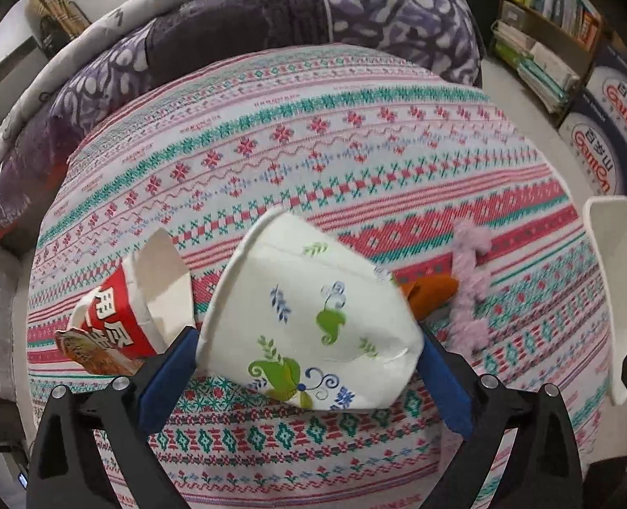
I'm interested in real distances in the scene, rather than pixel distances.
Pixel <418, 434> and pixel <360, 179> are sixteen centimetres apart.
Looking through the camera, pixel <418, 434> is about eleven centimetres away.
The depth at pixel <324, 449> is eleven centimetres.
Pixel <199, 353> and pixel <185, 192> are thirteen centimetres apart.
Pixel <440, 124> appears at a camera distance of eighteen centimetres.
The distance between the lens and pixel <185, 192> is seventeen centimetres.
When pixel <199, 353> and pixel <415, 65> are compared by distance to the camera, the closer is pixel <199, 353>.
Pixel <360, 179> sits sixteen centimetres from the camera.
